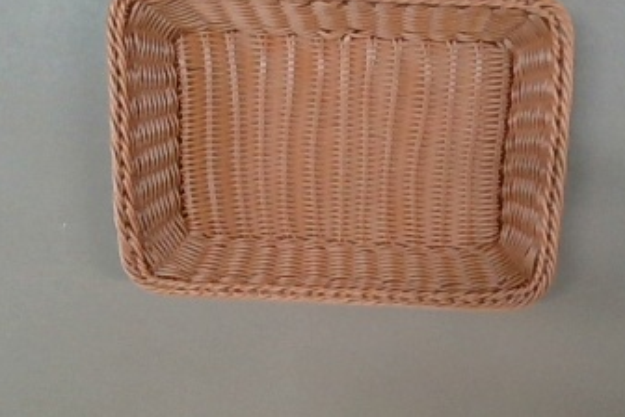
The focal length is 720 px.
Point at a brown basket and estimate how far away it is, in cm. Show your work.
Position in the image: (330, 140)
Edge pixels: (113, 130), (566, 151)
Span in pixels = √((566 − 113)² + (151 − 130)²) = 453 px
Actual span ≈ 34.5 cm
Depth = focal length × actual span / span in pixels = 720 × 34.5 / 453 = 54.8 cm
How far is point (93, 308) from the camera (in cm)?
63.9
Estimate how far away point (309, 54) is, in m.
0.590
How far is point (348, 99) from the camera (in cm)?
59.9
